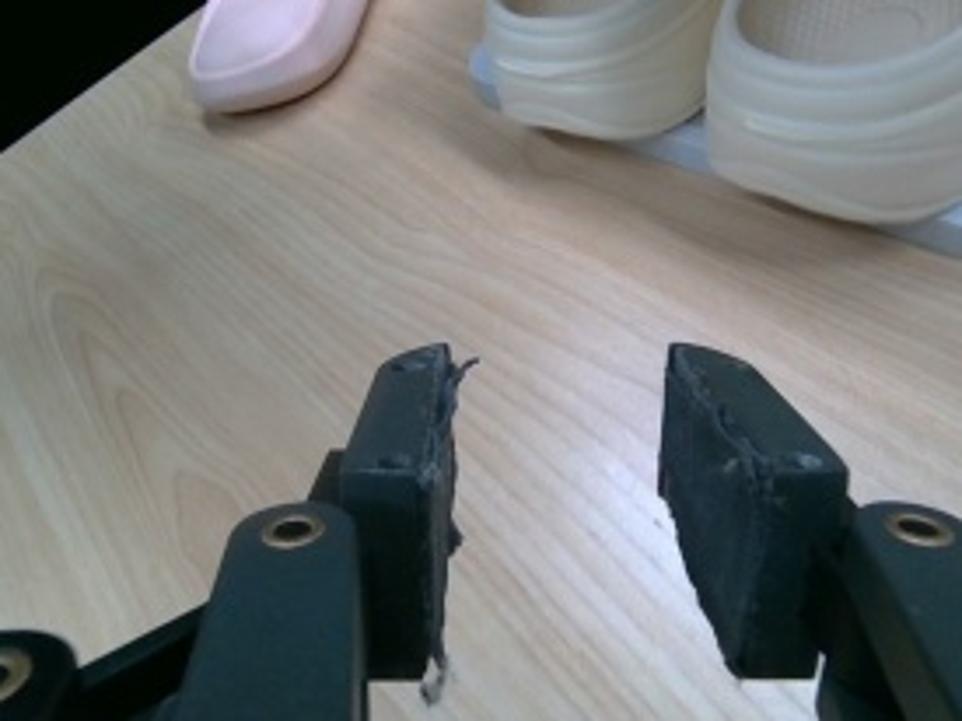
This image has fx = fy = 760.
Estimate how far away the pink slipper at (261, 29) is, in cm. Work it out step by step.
Actual size ≈ 8.5 cm
Edge pixels: (201, 29), (358, 29)
Apparent size = 358 − 201 = 157 px
Distance = focal length × actual size / apparent size = 760 × 8.5 / 157 = 41.1 cm
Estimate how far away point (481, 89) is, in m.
0.336
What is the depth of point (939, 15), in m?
0.216
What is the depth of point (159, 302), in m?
0.331
